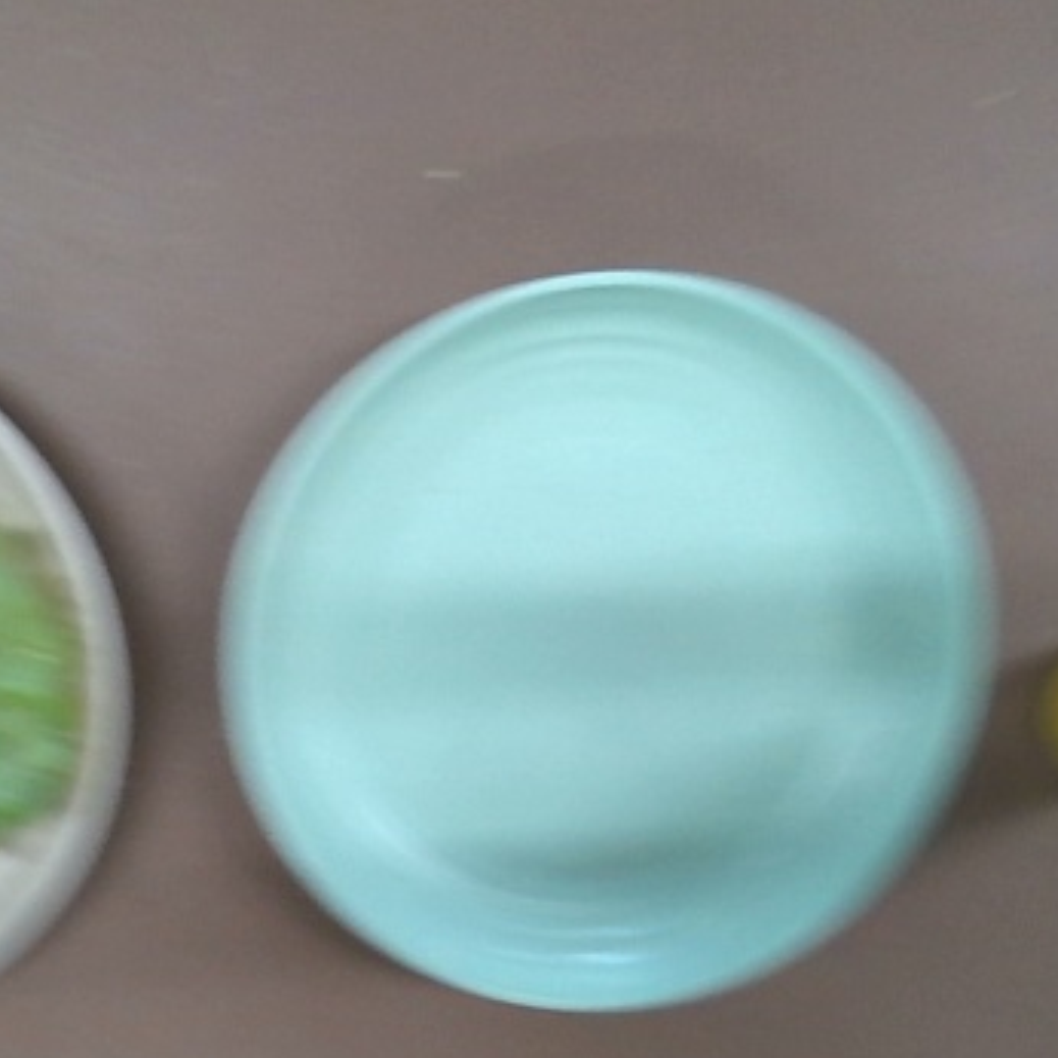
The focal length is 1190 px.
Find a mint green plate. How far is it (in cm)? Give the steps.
Pixel: (603, 628)
Edge pixels: (606, 273), (606, 1007)
Size in pixels = 1007 - 273 = 734 px
Actual size ≈ 19.9 cm
Depth = focal length · actual size / size in pixels = 1190 · 19.9 / 734 = 32.3 cm
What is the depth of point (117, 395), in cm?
31.8
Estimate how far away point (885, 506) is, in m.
0.319
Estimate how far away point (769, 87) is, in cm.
31.0
